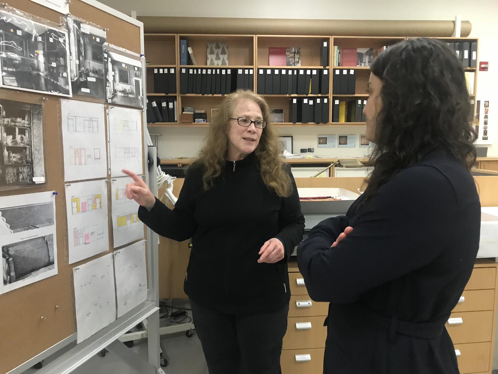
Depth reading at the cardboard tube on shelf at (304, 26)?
about 4.16 meters

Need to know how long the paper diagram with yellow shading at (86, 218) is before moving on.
about 0.28 meters

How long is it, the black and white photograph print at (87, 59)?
about 0.26 meters

